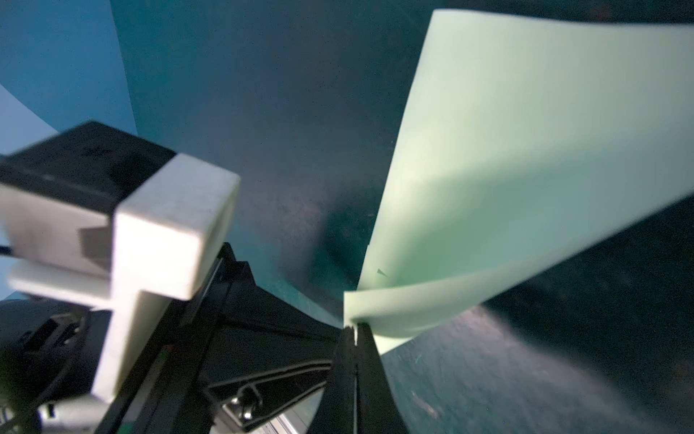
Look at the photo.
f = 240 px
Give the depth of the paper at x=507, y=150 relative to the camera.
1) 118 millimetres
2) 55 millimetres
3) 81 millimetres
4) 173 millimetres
3
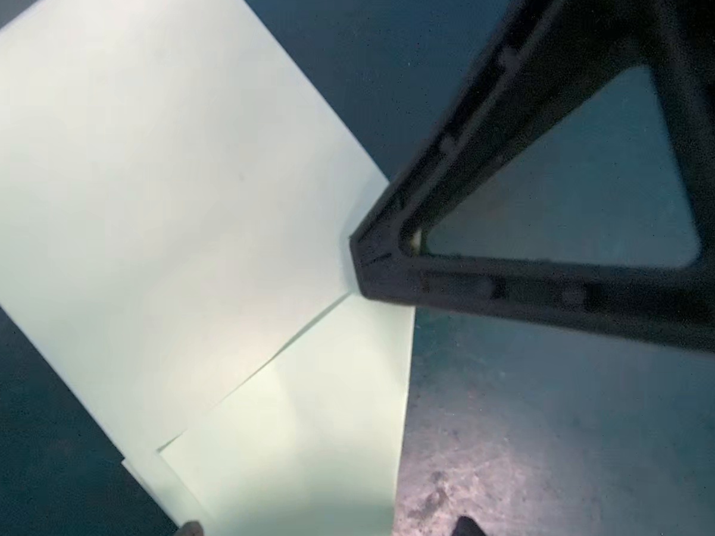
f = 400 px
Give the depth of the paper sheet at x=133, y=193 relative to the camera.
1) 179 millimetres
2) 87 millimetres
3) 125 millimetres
3
